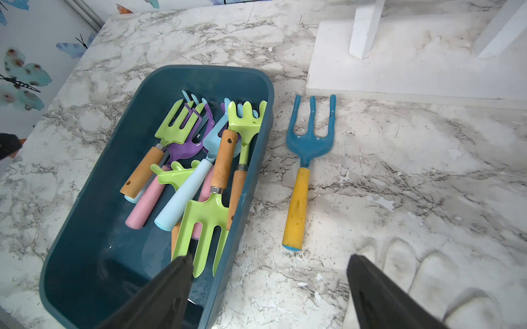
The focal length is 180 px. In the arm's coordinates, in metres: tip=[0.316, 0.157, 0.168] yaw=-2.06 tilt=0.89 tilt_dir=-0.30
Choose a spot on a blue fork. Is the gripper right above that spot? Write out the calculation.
Blue fork: at (310, 146)
Going straight down, the gripper lands at: (292, 256)
Gap right in the image ~ 0.033 m
Gap up in the image ~ 0.138 m
Image right, in the arm's axes = (cos(yaw), sin(yaw)) = (cos(-2.06), sin(-2.06)) = (-0.470, -0.883)
Image up, in the arm's axes = (-sin(yaw), cos(yaw)) = (0.883, -0.470)
Move = gap right * image right + gap up * image up = 0.033 * (-0.470, -0.883) + 0.138 * (0.883, -0.470) = (0.106, -0.094) m
Target = tip + move = (0.316, 0.157) + (0.106, -0.094) = (0.422, 0.063) m
Length of the move = sqrt(0.106**2 + (-0.094)**2) = 0.142 m
Lined up (within 0.02 m)? 0.142 >= 0.02, so no
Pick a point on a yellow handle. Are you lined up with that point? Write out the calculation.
Yellow handle: at (295, 224)
Going straight down, the gripper lands at: (292, 256)
Gap right in the image ~ 0.006 m
Gap up in the image ~ 0.035 m
Image right, in the arm's axes = (cos(yaw), sin(yaw)) = (cos(-2.06), sin(-2.06)) = (-0.470, -0.883)
Image up, in the arm's axes = (-sin(yaw), cos(yaw)) = (0.883, -0.470)
Move = gap right * image right + gap up * image up = 0.006 * (-0.470, -0.883) + 0.035 * (0.883, -0.470) = (0.028, -0.022) m
Target = tip + move = (0.316, 0.157) + (0.028, -0.022) = (0.344, 0.135) m
Length of the move = sqrt(0.028**2 + (-0.022)**2) = 0.036 m
Lined up (within 0.02 m)? 0.036 >= 0.02, so no
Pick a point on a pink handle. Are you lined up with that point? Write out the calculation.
Pink handle: at (136, 220)
Going straight down, the gripper lands at: (292, 256)
Gap right in the image ~ -0.231 m
Gap up in the image ~ 0.043 m
Image right, in the arm's axes = (cos(yaw), sin(yaw)) = (cos(-2.06), sin(-2.06)) = (-0.470, -0.883)
Image up, in the arm's axes = (-sin(yaw), cos(yaw)) = (0.883, -0.470)
Move = gap right * image right + gap up * image up = -0.231 * (-0.470, -0.883) + 0.043 * (0.883, -0.470) = (0.147, 0.184) m
Target = tip + move = (0.316, 0.157) + (0.147, 0.184) = (0.463, 0.341) m
Length of the move = sqrt(0.147**2 + 0.184**2) = 0.236 m
Lined up (within 0.02 m)? 0.236 >= 0.02, so no
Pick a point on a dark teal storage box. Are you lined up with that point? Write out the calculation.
Dark teal storage box: at (105, 258)
Going straight down, the gripper lands at: (292, 256)
Gap right in the image ~ -0.295 m
Gap up in the image ~ -0.008 m
Image right, in the arm's axes = (cos(yaw), sin(yaw)) = (cos(-2.06), sin(-2.06)) = (-0.470, -0.883)
Image up, in the arm's axes = (-sin(yaw), cos(yaw)) = (0.883, -0.470)
Move = gap right * image right + gap up * image up = -0.295 * (-0.470, -0.883) + (-0.008) * (0.883, -0.470) = (0.132, 0.264) m
Target = tip + move = (0.316, 0.157) + (0.132, 0.264) = (0.448, 0.421) m
Length of the move = sqrt(0.132**2 + 0.264**2) = 0.295 m
Lined up (within 0.02 m)? 0.295 >= 0.02, so no
